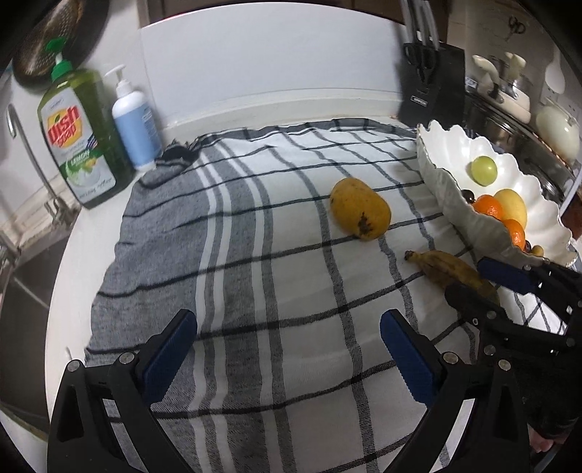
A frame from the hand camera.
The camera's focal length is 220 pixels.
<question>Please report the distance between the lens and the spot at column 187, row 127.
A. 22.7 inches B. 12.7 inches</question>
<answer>B. 12.7 inches</answer>
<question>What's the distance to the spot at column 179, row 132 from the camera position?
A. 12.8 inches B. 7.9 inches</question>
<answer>A. 12.8 inches</answer>
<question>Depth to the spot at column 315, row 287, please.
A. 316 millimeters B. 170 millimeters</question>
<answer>B. 170 millimeters</answer>
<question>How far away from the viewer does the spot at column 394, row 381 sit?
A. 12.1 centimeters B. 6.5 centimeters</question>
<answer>A. 12.1 centimeters</answer>
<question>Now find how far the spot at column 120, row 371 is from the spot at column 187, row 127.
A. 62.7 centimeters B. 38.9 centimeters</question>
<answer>B. 38.9 centimeters</answer>
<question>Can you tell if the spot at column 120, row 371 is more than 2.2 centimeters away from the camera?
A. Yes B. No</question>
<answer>A. Yes</answer>
